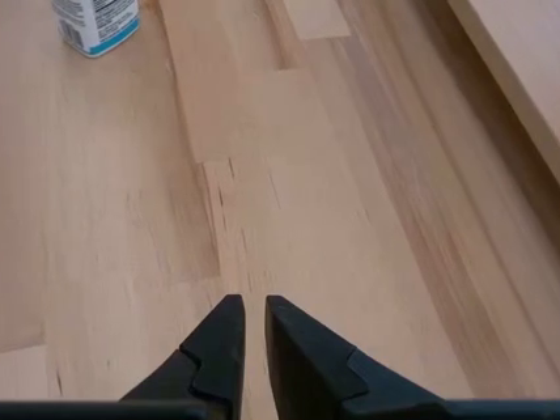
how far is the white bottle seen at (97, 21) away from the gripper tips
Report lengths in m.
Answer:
0.235
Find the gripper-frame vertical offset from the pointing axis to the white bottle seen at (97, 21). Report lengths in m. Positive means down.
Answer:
-0.091
